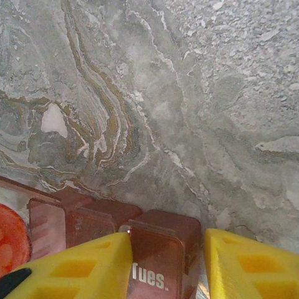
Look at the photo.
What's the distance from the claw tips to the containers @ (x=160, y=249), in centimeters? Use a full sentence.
Distance from the claw tips to the containers @ (x=160, y=249) is estimated at 0.5 centimeters.
